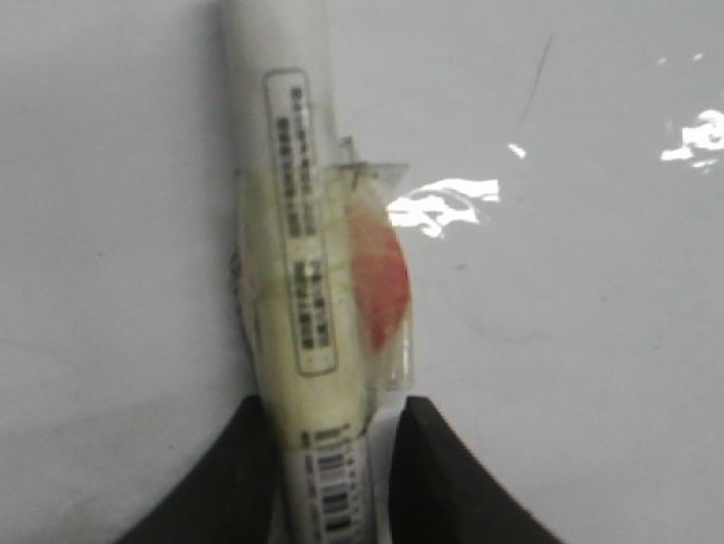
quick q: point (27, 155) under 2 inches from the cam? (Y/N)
N

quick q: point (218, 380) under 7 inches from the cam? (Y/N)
Y

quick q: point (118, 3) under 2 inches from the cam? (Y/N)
N

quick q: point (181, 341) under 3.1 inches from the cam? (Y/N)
N

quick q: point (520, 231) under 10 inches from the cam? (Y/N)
Y

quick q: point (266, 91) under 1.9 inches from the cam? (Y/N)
N

